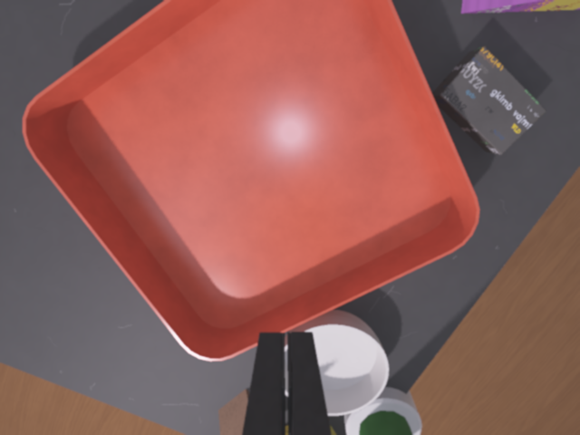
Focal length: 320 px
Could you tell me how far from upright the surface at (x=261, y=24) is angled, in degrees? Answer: 90°.
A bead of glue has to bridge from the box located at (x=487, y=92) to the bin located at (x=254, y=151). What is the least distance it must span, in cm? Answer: 1.4 cm.
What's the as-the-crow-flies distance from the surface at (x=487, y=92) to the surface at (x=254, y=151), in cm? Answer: 20.7 cm.
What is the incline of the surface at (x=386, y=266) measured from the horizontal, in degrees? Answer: 90°.
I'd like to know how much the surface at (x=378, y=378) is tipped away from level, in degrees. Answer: 86°.
